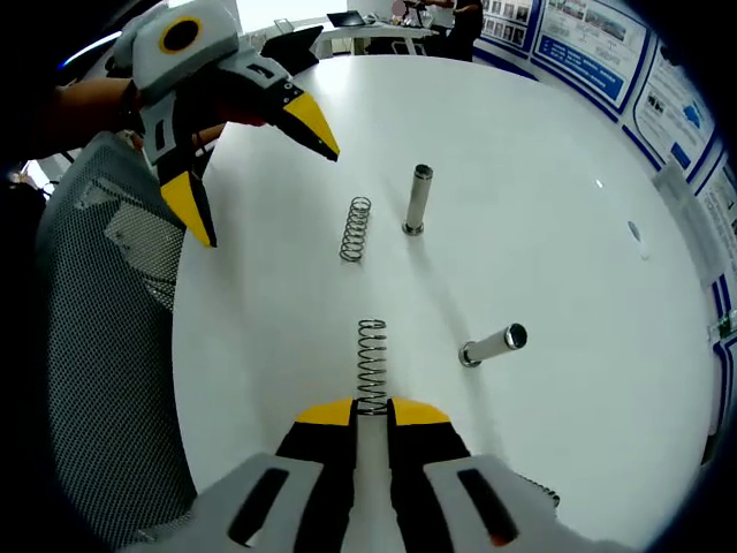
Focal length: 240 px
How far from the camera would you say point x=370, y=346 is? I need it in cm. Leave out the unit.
14.7
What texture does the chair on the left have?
It has a mesh texture full of tiny holes.
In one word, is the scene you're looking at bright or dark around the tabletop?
Bright
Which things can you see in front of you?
I can see coiled springs, upright metal cylinders, a white table, a mesh chair, yellow-tipped grippers and posters on the wall.
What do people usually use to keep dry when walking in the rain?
An umbrella or a raincoat
